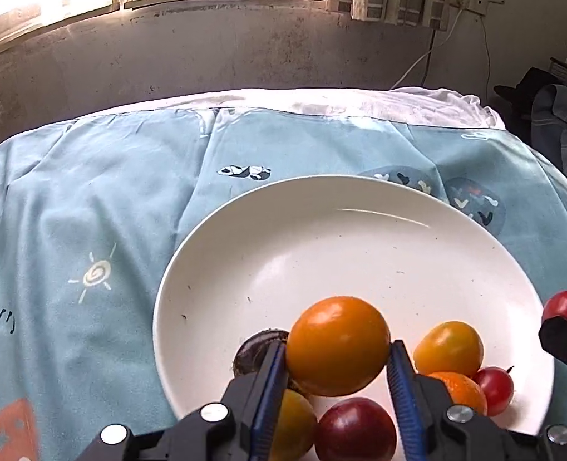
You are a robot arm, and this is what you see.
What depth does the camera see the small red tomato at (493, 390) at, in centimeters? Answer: 14.5 centimeters
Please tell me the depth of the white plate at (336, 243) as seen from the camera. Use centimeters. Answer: 26.1 centimeters
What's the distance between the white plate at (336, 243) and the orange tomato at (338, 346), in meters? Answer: 0.162 meters
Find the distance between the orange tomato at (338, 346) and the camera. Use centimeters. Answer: 10.4 centimeters
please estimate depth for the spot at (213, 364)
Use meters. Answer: 0.184 meters
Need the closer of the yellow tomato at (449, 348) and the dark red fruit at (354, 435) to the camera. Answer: the dark red fruit
